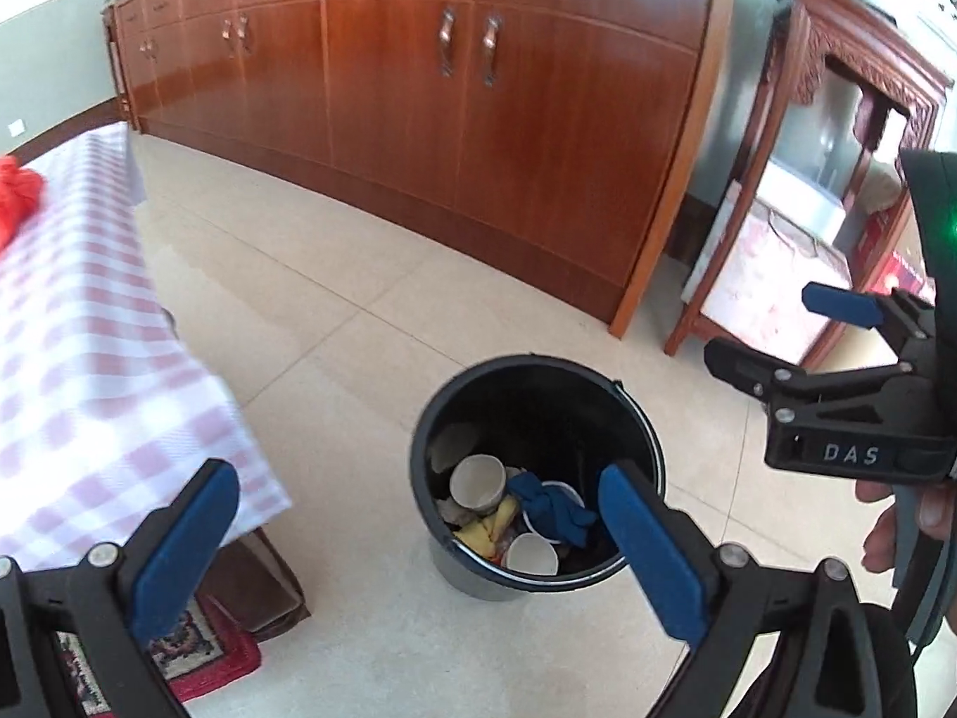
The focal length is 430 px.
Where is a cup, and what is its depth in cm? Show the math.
Location: (480, 474)
Opposite edges: (467, 508), (490, 455)
Size in pixels = sqrt((490 - 467)^2 + (508 - 455)^2) = 58 px
Actual size: about 7.1 cm
Distance = focal length * actual size / size in pixels = 430 * 7.1 / 58 = 52.6 cm
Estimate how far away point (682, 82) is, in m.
0.456
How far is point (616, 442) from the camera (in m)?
0.425
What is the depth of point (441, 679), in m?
0.407
